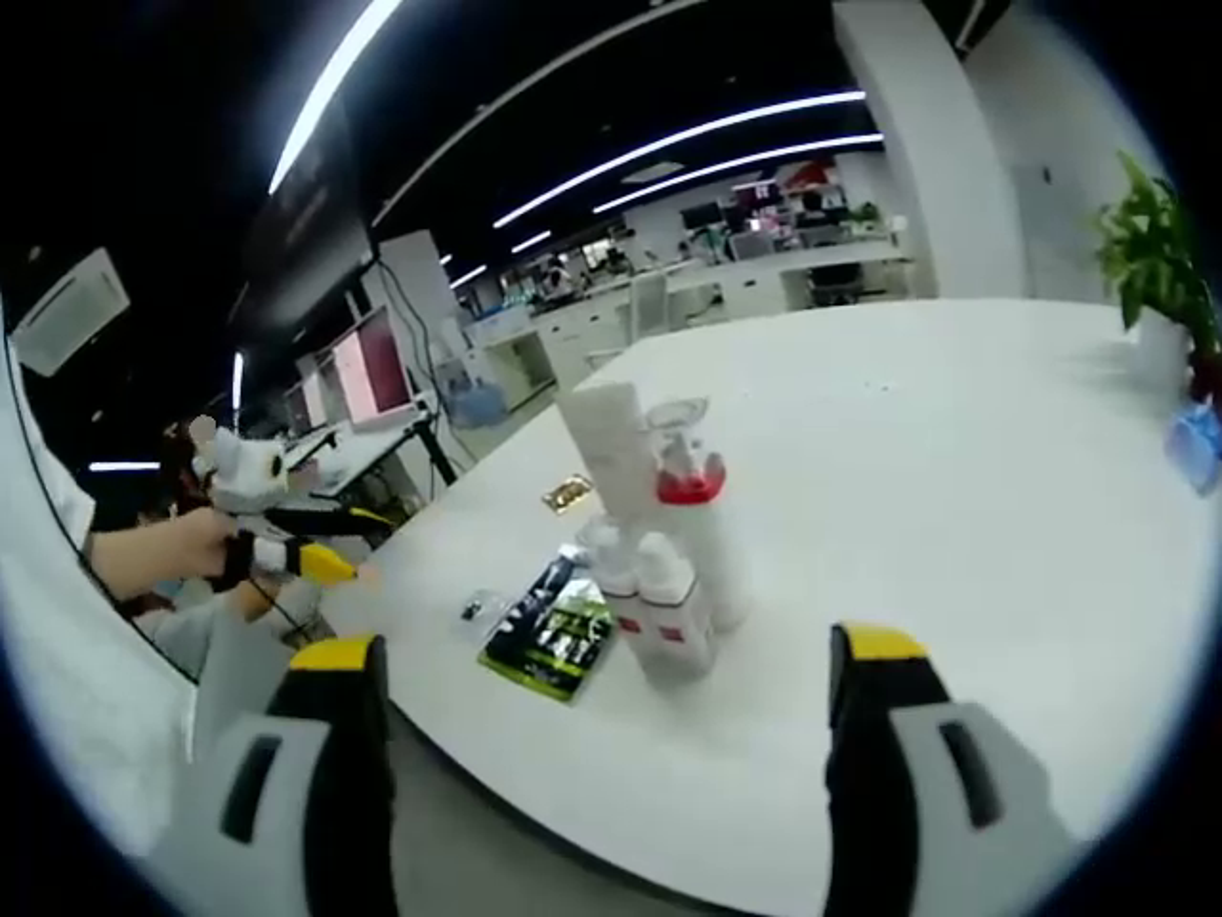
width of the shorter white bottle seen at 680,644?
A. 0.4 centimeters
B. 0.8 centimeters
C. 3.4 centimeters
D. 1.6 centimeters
C
